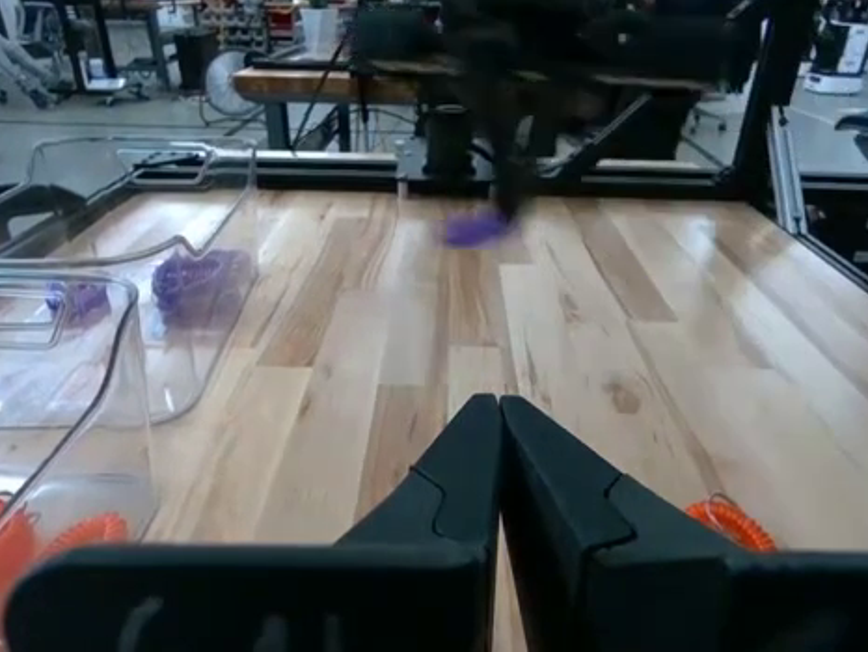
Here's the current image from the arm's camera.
Q: Give the sideways direction in the photo in which the purple spring keychain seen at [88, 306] must be moved to align with the gripper.
A: right
Q: Looking at this wrist camera image, in which direction, left or right, would the orange coil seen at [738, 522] have to be shifted to sit in line with the gripper?
A: left
Q: Down or up in the picture: which way must the purple spring keychain go to end up at the orange coil?
A: down
